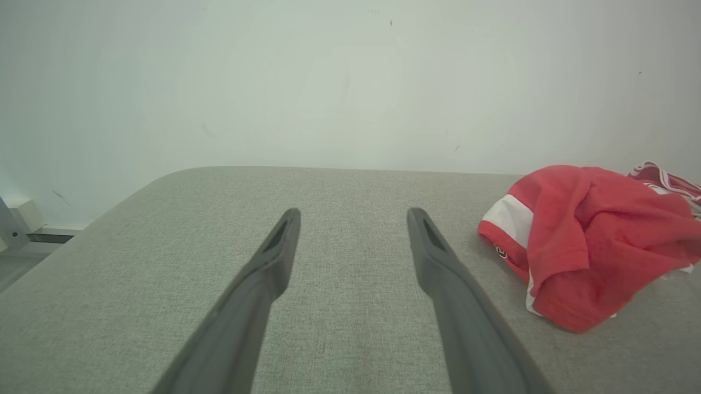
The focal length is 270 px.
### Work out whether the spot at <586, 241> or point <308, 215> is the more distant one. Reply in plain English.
That's point <308, 215>.

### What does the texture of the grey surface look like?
It has a fine, speckled texture like woven cloth or short carpet.

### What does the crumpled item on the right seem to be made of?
It seems to be made of soft fabric.

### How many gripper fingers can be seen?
Two gripper fingers

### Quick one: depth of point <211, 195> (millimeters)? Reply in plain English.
Approximately 375 mm.

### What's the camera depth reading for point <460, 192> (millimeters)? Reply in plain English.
Point <460, 192> sits about 389 mm away.

